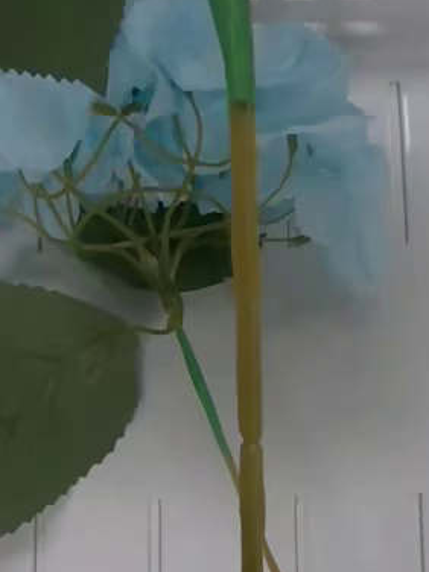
The surface at column 283, row 190 lies at roughly 215 mm from the camera.
Out of the surface at column 406, row 534 and the surface at column 175, row 128, the one further from the camera is the surface at column 406, row 534.
The distance from the camera to the surface at column 149, row 174 is 205 mm.
The camera depth at the surface at column 52, row 314 is 229 mm.
